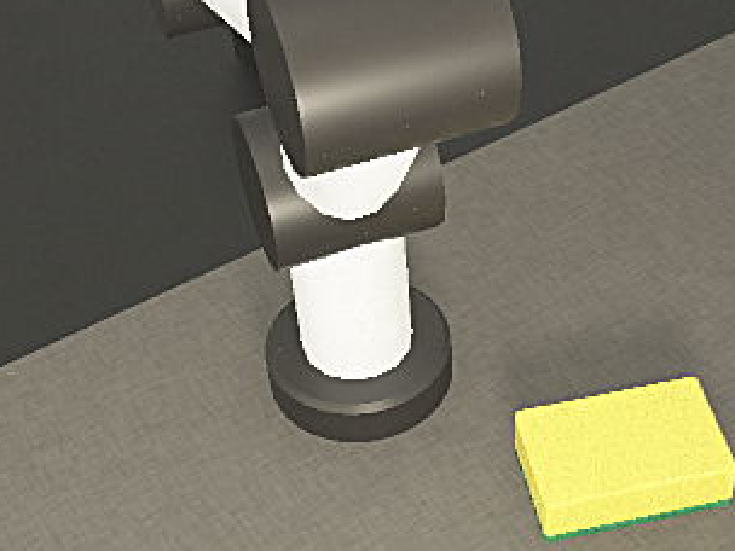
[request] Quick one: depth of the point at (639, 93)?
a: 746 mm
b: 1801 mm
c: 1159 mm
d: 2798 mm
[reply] c
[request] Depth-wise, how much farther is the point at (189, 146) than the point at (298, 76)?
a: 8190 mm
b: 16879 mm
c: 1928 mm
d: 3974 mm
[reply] c
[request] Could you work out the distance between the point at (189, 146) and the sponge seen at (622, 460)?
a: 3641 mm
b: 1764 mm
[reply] b
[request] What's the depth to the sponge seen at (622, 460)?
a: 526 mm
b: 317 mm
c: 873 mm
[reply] c
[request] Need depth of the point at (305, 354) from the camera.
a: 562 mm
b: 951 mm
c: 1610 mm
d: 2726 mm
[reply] b
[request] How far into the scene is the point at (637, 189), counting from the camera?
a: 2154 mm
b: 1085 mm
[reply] b
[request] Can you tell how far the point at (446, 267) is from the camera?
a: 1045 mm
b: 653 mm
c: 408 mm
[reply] a
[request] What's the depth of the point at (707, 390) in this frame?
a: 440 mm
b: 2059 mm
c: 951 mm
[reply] c
